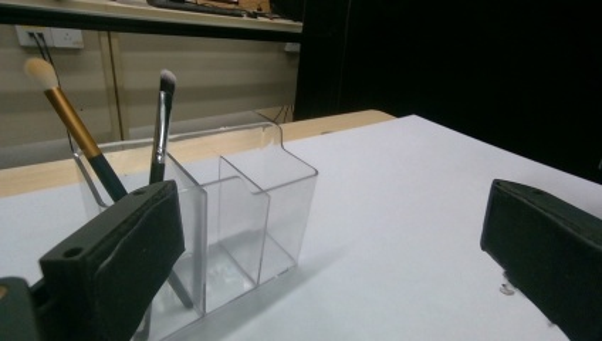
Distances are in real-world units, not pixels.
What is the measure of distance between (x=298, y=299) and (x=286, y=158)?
0.103 metres

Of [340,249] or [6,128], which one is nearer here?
[340,249]

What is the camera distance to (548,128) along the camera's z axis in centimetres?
100.7

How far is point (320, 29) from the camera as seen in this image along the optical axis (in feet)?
4.560

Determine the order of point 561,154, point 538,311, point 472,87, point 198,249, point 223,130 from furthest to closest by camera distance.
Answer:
point 472,87, point 561,154, point 538,311, point 223,130, point 198,249

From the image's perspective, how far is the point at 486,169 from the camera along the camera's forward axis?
1.611 ft

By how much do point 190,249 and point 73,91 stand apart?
131.5 cm

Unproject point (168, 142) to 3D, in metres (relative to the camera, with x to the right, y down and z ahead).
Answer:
(-0.082, -0.017, 0.189)

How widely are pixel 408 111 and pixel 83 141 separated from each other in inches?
55.10

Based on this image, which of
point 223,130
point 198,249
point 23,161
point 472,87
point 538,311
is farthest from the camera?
point 23,161

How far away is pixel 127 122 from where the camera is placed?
1.358 metres

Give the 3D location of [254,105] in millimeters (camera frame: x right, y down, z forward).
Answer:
(-282, -389, 1864)

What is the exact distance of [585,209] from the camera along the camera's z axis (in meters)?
0.424

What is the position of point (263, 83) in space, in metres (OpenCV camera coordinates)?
(-0.226, -0.517, 1.827)

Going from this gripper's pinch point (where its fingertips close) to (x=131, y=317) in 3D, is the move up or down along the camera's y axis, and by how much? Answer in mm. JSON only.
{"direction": "down", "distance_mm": 23}

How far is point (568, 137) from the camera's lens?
974mm

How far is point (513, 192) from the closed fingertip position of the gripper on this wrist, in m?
0.057

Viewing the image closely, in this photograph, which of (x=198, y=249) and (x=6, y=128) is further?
(x=6, y=128)

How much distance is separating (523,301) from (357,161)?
0.248 meters

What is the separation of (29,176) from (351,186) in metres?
0.357

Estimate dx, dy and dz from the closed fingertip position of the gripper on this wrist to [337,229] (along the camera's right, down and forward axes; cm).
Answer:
(2.5, 5.0, 18.6)

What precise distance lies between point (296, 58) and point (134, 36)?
95.4 centimetres

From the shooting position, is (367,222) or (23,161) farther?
(23,161)

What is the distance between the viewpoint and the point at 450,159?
1.649ft

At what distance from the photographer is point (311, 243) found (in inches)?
10.88

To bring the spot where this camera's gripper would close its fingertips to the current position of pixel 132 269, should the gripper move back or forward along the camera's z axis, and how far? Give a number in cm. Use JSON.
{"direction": "back", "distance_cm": 4.9}

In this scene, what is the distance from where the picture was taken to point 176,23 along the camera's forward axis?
949mm
